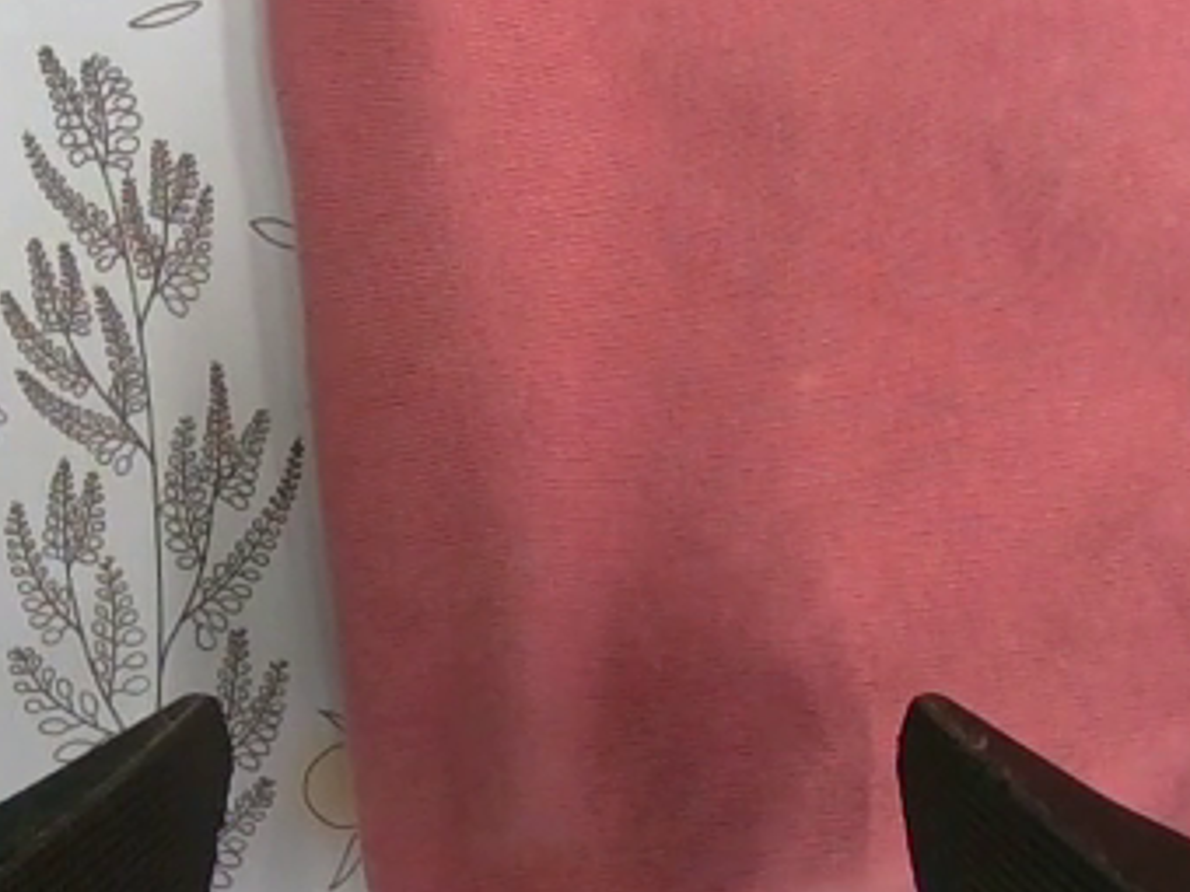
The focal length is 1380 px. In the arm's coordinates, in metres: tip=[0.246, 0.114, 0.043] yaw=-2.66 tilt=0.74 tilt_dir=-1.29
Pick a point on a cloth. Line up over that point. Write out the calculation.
Cloth: at (1009, 204)
Going straight down, the gripper lands at: (534, 686)
Error right in the image ≈ 0.057 m
Error up in the image ≈ 0.058 m
Image right, in the arm's axes = (cos(yaw), sin(yaw)) = (cos(-2.66), sin(-2.66)) = (-0.886, -0.463)
Image up, in the arm's axes = (-sin(yaw), cos(yaw)) = (0.463, -0.886)
Move = error right * image right + error up * image up = 0.057 * (-0.886, -0.463) + 0.058 * (0.463, -0.886) = (-0.024, -0.078) m
Goal = tip + move = (0.246, 0.114) + (-0.024, -0.078) = (0.222, 0.036) m
Distance to move = sqrt((-0.024)^2 + (-0.078)^2) = 0.082 m
Lined up before moving (within 0.02 m)? 0.082 >= 0.02, so no
